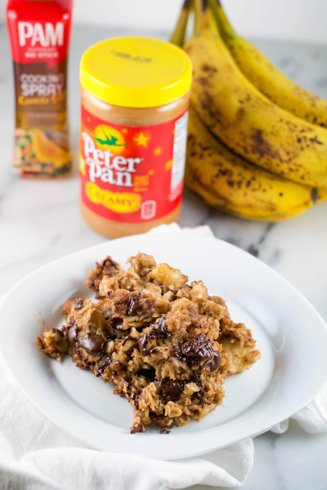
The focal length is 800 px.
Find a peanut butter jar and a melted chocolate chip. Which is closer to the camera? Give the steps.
Peanut butter jar: pixel (132, 134), depth ~ 59.1 cm
Melted chocolate chip: pixel (197, 350), depth ~ 48.5 cm
Depths: 48.5 < 59.1
Closer: melted chocolate chip
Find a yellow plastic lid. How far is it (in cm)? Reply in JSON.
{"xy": [136, 71], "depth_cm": 58.6}
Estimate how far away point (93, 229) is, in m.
0.676
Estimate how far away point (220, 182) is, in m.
0.678
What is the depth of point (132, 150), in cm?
60.0
